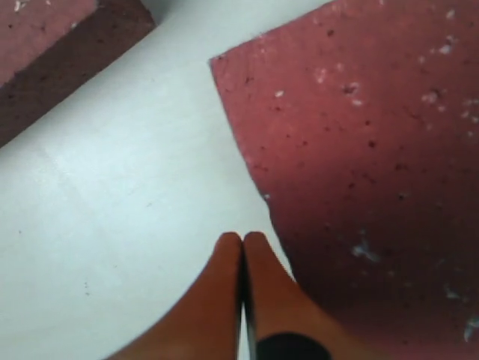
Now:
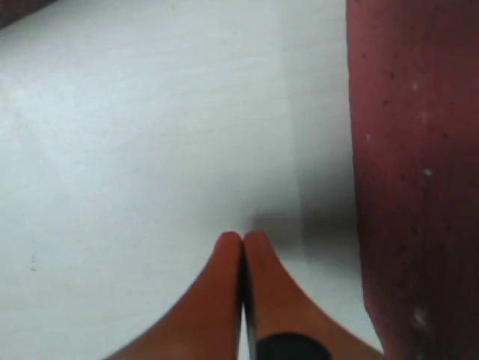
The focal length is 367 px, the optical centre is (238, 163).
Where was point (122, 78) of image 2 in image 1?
[128, 136]
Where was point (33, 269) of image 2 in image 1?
[86, 293]
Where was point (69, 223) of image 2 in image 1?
[107, 253]
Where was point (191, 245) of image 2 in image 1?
[203, 260]
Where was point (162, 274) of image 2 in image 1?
[183, 287]
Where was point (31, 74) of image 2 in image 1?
[66, 144]
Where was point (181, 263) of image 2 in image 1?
[197, 276]
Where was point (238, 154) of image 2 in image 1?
[225, 180]
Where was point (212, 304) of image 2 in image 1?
on the gripper
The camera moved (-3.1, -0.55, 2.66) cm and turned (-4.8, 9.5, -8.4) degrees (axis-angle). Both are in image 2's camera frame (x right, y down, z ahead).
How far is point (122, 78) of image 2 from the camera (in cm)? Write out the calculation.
In image 1: (128, 136)
Lens distortion: small
Without the rotation = (128, 136) rotated by (4.8, -9.5, 8.4) degrees = (64, 80)
Disparity in x = 64 − 122 = -58 px
Pixels from centre = 64 − 238 = -174 px
Depth = (focal length × move right − pixels from centre × move ahead) ÷ disparity = (367 × (-3.1) − (-174) × 2.66) ÷ (-58) = (-1137.7 − (-462.84)) ÷ (-58) = -674.86 ÷ (-58) = 11.6 cm
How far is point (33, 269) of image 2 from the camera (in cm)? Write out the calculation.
In image 1: (86, 293)
Lens distortion: small
Without the rotation = (86, 293) rotated by (4.8, -9.5, 8.4) degrees = (-3, 240)
Disparity in x = -3 − 33 = -36 px
Pixels from centre = -3 − 238 = -241 px
Depth = (focal length × move right − pixels from centre × move ahead) ÷ disparity = (367 × (-3.1) − (-241) × 2.66) ÷ (-36) = (-1137.7 − (-641.06)) ÷ (-36) = -496.64 ÷ (-36) = 13.8 cm
